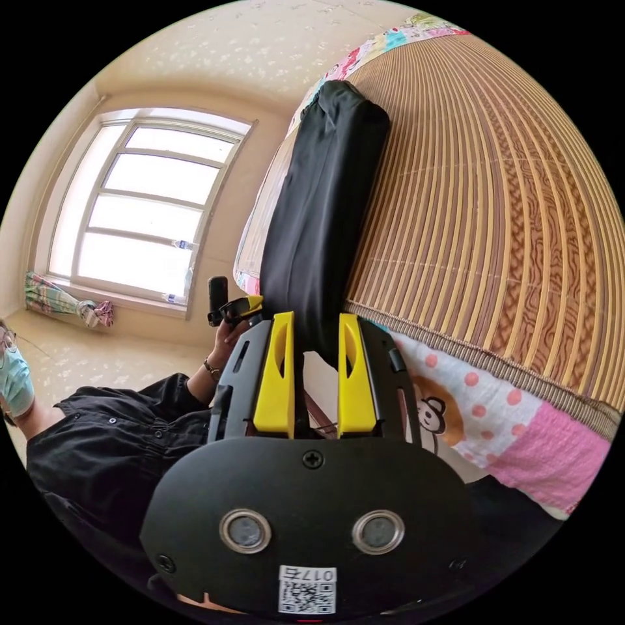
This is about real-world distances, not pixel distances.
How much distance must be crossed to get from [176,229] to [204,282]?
1.830ft

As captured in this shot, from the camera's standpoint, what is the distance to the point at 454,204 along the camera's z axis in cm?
9.2

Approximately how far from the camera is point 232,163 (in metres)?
1.104

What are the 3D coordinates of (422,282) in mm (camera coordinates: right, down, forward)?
(77, -25, 112)

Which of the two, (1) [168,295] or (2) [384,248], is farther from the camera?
(1) [168,295]

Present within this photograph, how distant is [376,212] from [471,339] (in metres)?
0.139

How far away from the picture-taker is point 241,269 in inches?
31.81

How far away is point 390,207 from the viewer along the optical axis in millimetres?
141

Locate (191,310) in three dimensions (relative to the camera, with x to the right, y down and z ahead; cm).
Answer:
(-103.0, -7.1, 135.6)

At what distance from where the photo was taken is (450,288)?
0.310ft

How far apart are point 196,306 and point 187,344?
1.178 feet

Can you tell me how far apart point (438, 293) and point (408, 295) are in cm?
2.3

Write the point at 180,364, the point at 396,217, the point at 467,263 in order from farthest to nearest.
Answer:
the point at 180,364, the point at 396,217, the point at 467,263

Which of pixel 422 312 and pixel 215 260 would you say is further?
pixel 215 260

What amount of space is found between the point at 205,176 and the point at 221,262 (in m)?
0.855

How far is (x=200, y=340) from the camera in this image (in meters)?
1.454

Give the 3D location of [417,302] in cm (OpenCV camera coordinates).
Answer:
(7.3, -1.1, 11.4)

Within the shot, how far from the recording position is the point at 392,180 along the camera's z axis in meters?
0.139

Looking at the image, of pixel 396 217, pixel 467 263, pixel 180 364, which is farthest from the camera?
pixel 180 364

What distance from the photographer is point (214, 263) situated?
4.411 ft

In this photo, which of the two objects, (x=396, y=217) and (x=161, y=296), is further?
(x=161, y=296)

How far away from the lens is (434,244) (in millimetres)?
106

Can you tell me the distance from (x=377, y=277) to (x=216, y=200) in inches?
63.57
